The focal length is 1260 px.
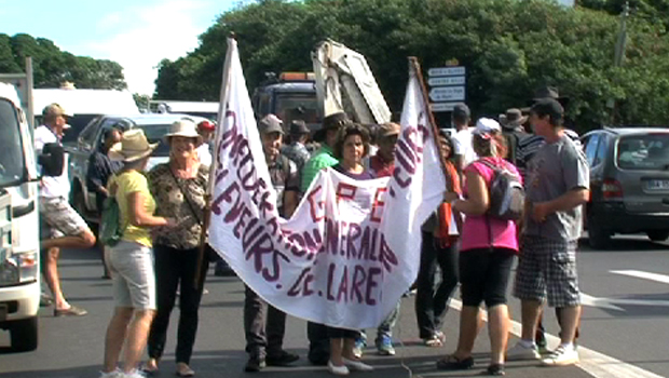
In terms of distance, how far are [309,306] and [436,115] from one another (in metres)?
26.4

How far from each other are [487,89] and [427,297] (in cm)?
2994

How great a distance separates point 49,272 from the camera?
460 inches

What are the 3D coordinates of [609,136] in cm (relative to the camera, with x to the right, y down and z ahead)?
(387, -74, 1769)

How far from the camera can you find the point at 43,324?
11320 mm

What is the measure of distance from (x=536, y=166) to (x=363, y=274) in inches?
58.9

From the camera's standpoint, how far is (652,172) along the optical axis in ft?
56.9

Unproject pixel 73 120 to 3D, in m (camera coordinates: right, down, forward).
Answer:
(-4.99, -1.31, 24.03)

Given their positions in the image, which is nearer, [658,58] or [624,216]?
[624,216]

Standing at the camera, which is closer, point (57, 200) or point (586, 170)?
point (586, 170)

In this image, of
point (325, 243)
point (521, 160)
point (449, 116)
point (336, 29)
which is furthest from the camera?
point (336, 29)

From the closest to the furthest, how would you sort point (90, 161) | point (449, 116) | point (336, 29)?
point (90, 161)
point (449, 116)
point (336, 29)

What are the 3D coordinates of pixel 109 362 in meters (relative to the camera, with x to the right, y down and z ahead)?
(-1.48, 1.14, 8.27)

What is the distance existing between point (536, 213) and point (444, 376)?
1.32 meters

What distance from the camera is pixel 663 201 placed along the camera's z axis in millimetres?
17297

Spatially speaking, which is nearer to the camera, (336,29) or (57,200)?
(57,200)

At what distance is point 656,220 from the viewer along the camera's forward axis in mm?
17312

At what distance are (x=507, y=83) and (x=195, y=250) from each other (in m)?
29.4

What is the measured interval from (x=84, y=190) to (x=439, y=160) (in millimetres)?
10888

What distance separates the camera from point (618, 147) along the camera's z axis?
1750 cm

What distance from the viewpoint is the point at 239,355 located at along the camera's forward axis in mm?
9648

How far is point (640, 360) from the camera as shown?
922 cm

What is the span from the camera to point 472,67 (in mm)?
40250
